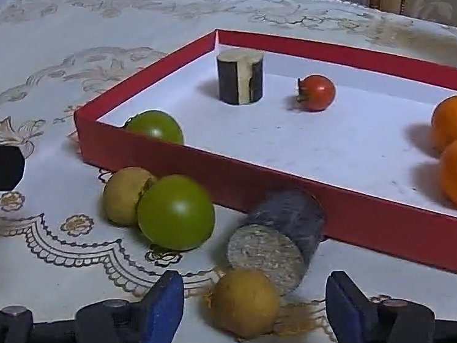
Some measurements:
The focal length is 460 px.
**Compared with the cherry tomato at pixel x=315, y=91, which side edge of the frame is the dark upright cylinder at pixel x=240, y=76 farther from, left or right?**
Right

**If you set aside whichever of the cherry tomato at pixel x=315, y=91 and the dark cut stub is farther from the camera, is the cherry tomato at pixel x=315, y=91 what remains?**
No

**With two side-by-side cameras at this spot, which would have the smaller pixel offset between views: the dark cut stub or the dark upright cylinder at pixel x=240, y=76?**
The dark upright cylinder

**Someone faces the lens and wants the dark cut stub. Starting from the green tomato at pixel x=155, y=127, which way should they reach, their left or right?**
Left

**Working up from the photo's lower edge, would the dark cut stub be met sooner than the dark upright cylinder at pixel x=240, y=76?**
Yes

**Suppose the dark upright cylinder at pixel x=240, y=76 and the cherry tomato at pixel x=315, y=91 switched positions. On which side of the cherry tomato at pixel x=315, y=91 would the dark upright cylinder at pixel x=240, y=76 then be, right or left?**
Right

